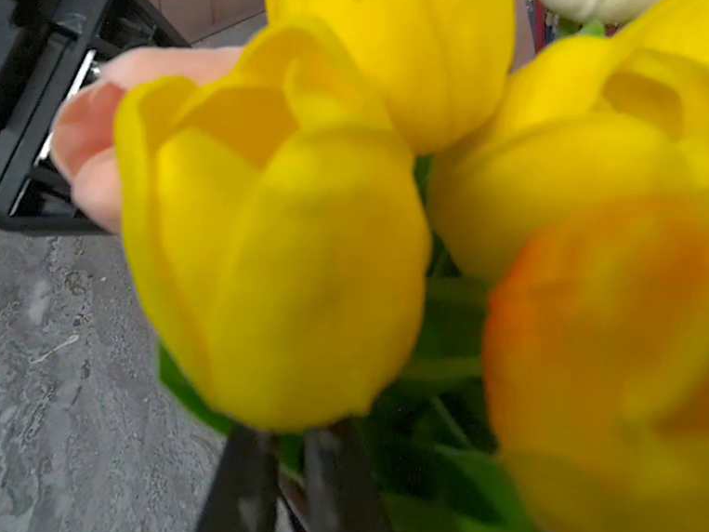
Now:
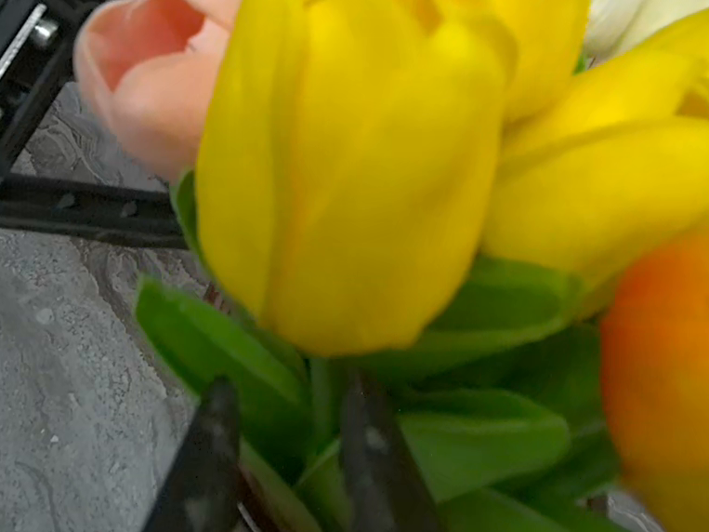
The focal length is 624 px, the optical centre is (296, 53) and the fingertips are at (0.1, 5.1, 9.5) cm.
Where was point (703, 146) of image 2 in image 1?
[620, 140]
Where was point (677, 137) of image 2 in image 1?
[594, 133]
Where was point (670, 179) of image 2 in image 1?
[592, 175]
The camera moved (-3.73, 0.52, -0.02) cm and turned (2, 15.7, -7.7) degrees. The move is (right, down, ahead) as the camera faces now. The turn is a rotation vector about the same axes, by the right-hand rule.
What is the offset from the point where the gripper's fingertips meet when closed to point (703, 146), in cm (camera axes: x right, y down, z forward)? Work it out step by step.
Same point in image 1: (620, 140)
Lens distortion: small
Without the rotation = (620, 140) rotated by (-2, -15.7, 7.7) degrees = (413, 182)
Shift in x = 413 - 703 = -290 px
Pixels from centre = 413 - 296 = 117 px
Depth = (focal length * move right - pixels from centre * move ahead) / shift = (624 * (-3.73) - 117 * (-0.02)) / (-290) = (-2327.52 - (-2.34)) / (-290) = -2325.18 / (-290) = 8.0 cm
Right of the camera = (x - centre x) * depth / focal length = (703 - 296) * 8.0 / 624 = 5.2 cm
Down from the camera = (y - centre y) * depth / focal length = (146 - 53) * 8.0 / 624 = 1.2 cm
From the fingertips = (right, down, depth) - fingertips = (5.2, 1.2, 8.0) - (0.1, 5.1, 9.5) = (5.1, -3.9, -1.5) cm
If I closed now, would that point be between the fingertips? no
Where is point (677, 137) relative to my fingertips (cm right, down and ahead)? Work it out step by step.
Same point in image 1: (594, 133)
Lens distortion: small
Without the rotation = (594, 133) rotated by (-2, -15.7, 7.7) degrees = (392, 173)
Shift in x = 392 - 677 = -285 px
Pixels from centre = 392 - 296 = 96 px
Depth = (focal length * move right - pixels from centre * move ahead) / shift = (624 * (-3.73) - 96 * (-0.02)) / (-285) = (-2327.52 - (-1.92)) / (-285) = -2325.6 / (-285) = 8.2 cm
Right of the camera = (x - centre x) * depth / focal length = (677 - 296) * 8.2 / 624 = 5.0 cm
Down from the camera = (y - centre y) * depth / focal length = (137 - 53) * 8.2 / 624 = 1.1 cm
From the fingertips = (right, down, depth) - fingertips = (5.0, 1.1, 8.2) - (0.1, 5.1, 9.5) = (4.9, -4.0, -1.3) cm
If I closed now, would that point be between the fingertips? no
